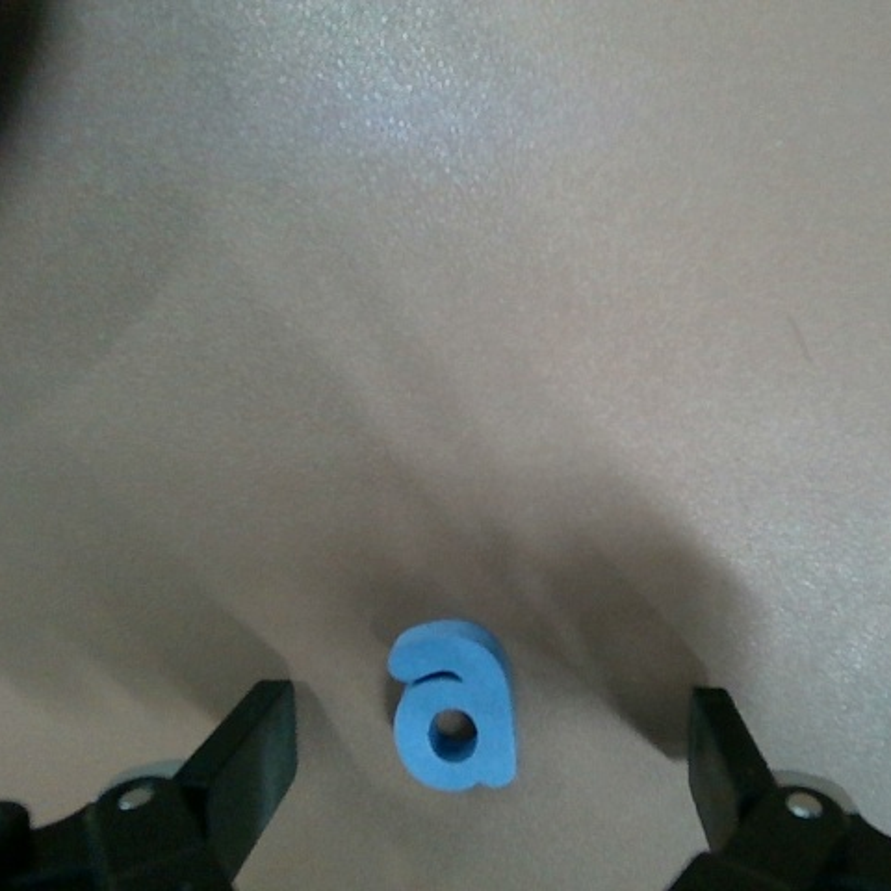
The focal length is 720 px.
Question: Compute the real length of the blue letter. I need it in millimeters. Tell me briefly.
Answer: The longest visible dimension of the blue letter is 34 mm.

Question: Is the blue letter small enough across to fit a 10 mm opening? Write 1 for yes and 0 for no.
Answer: 0

